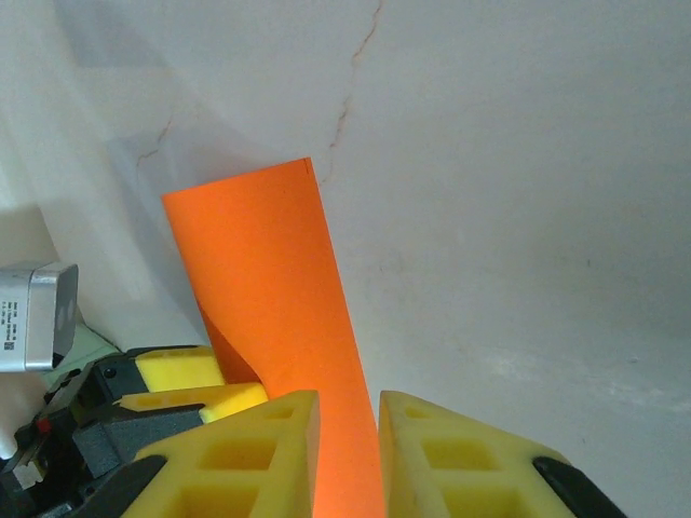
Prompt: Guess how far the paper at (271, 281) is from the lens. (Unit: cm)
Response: 18.4 centimetres

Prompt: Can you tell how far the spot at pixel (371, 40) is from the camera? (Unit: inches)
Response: 4.6 inches

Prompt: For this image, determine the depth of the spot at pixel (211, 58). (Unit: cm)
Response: 17.2 centimetres

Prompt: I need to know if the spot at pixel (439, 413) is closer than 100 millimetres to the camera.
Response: yes

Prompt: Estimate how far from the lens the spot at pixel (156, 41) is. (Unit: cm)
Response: 20.0 centimetres

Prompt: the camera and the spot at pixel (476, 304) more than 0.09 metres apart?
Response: yes

